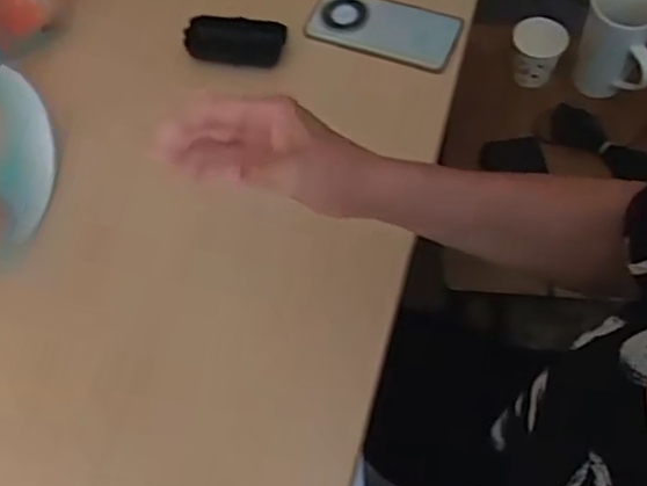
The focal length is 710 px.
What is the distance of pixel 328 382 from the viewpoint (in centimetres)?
59.2

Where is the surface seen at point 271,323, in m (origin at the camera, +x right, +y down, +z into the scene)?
(-0.042, 0.066, 0.586)

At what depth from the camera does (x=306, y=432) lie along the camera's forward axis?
58.3cm

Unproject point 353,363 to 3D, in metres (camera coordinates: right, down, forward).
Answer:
(0.025, 0.100, 0.596)

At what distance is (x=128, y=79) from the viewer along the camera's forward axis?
90.5 centimetres

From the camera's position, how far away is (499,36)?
1.042m

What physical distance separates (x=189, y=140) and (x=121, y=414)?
0.710 feet

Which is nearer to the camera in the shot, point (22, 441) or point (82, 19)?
point (22, 441)

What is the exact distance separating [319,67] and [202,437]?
43.0 centimetres

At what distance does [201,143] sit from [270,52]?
1.123 ft

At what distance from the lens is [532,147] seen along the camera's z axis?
38.35 inches

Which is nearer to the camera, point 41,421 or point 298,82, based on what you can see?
point 41,421

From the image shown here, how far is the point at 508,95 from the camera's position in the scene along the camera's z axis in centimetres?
103.6

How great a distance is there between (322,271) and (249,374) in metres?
0.102

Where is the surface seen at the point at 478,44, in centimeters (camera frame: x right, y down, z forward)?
(22.6, -28.9, 103.2)

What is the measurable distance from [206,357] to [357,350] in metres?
0.124

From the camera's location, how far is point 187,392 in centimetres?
56.5

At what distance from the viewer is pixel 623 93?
0.999 m

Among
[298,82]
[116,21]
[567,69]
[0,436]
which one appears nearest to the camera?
[0,436]

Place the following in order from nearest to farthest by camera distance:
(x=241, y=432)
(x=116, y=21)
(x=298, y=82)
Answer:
(x=241, y=432) → (x=298, y=82) → (x=116, y=21)

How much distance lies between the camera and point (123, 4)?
34.86 inches

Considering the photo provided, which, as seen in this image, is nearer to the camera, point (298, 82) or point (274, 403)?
point (274, 403)

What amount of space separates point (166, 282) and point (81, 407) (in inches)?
4.40
